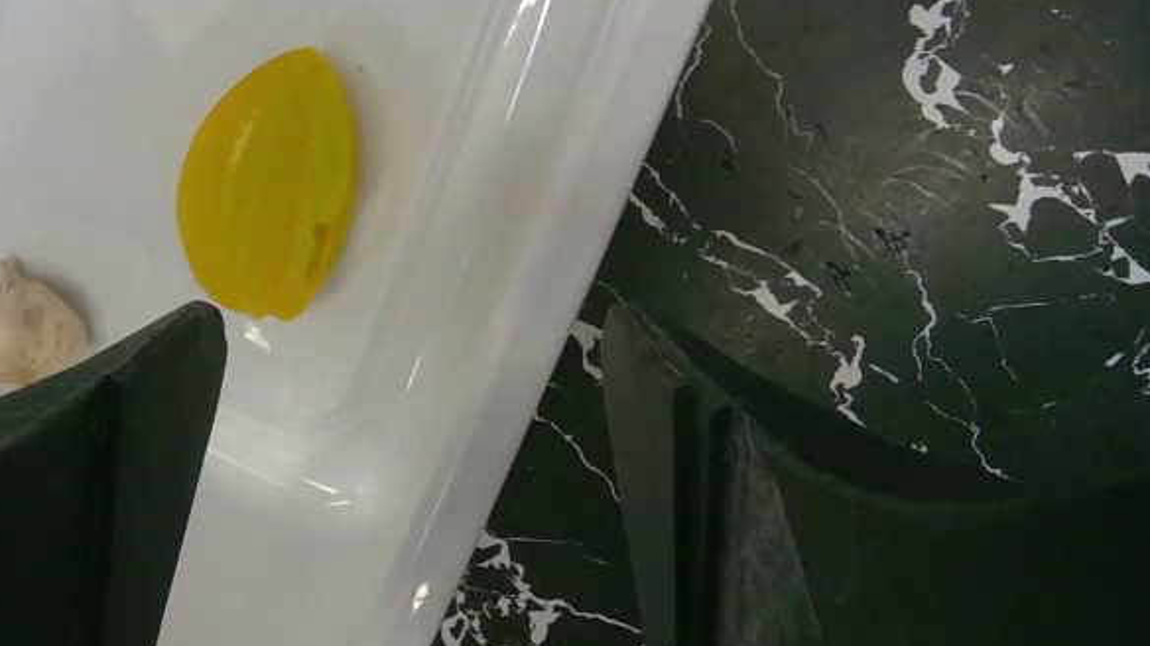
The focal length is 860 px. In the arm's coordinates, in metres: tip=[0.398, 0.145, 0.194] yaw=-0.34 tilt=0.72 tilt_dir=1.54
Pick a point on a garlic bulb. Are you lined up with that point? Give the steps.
Garlic bulb: at (18, 337)
Where the gripper would land if lowered straight down: (547, 180)
Error right in the picture ≈ -0.202 m
Error up in the picture ≈ -0.065 m
Picture right, in the arm's axes = (cos(yaw), sin(yaw)) = (cos(-0.34), sin(-0.34)) = (0.943, -0.333)
Picture up, in the arm's axes = (-sin(yaw), cos(yaw)) = (0.333, 0.943)
Move = error right × picture right + error up × picture up = -0.202 × (0.943, -0.333) + (-0.065) × (0.333, 0.943) = (-0.212, 0.006) m
Target = tip + move = (0.398, 0.145) + (-0.212, 0.006) = (0.186, 0.151) m
Length of the move = √((-0.212)² + 0.006²) = 0.212 m
Lined up (within 0.02 m)? 0.212 ≥ 0.02, so no
